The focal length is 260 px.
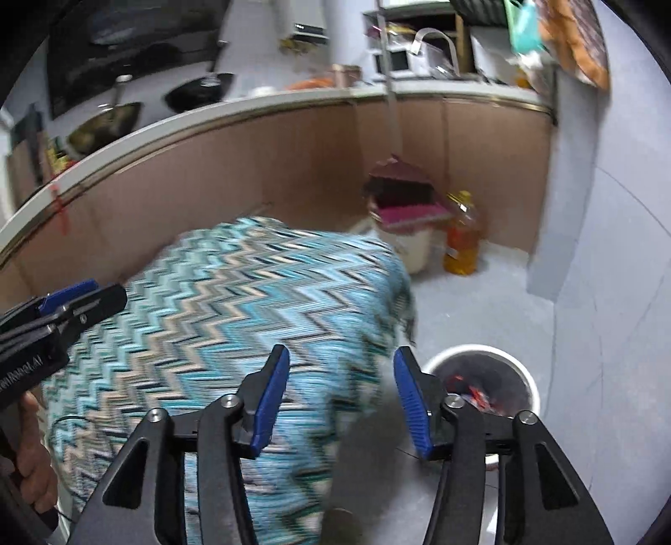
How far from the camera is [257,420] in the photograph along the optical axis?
0.226 feet

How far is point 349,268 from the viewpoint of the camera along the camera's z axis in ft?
1.224

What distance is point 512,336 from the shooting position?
753 millimetres

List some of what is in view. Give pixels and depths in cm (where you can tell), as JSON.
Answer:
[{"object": "tiled wall", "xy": [607, 251]}, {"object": "blue zigzag cloth", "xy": [251, 302], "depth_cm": 34.7}, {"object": "oil bottle", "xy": [461, 239], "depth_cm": 95.4}, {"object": "white-rimmed trash bin", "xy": [482, 349], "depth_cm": 45.4}, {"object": "white bucket", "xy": [414, 247], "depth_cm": 100.1}]

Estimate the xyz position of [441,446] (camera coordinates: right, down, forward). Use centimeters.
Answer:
(2.9, 4.7, 6.1)

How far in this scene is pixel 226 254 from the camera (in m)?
0.474

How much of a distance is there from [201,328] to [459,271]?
1.016 meters

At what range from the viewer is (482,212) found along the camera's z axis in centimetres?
100.7

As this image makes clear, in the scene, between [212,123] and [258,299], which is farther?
[212,123]

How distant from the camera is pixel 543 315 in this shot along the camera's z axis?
2.569 feet

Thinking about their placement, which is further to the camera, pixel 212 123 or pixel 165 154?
pixel 212 123

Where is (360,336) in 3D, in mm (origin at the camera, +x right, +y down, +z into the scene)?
(22, 57, 293)

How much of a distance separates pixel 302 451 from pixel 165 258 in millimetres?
566

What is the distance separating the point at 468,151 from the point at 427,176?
0.235 metres

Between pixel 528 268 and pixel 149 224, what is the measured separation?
4.743ft

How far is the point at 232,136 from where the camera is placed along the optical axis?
654mm

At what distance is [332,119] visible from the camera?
967 millimetres

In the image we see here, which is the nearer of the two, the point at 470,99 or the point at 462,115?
the point at 470,99
